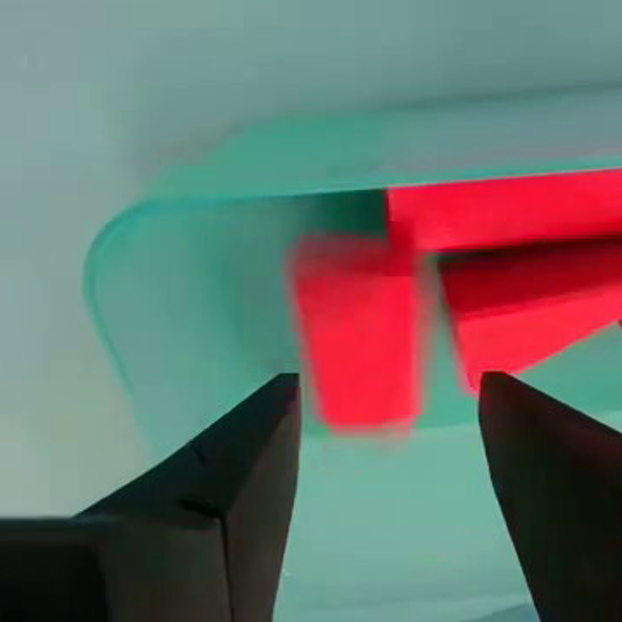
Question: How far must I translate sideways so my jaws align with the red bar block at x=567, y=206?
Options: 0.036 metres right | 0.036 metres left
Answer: 0.036 metres right

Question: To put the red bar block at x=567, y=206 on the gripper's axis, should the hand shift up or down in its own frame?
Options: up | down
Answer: up

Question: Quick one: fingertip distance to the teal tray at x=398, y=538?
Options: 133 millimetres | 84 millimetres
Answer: 133 millimetres

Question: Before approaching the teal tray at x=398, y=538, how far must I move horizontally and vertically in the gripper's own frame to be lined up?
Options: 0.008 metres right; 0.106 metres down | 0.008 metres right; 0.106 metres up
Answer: 0.008 metres right; 0.106 metres down

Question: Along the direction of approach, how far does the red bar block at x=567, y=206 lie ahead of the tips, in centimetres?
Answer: 2.6 centimetres.

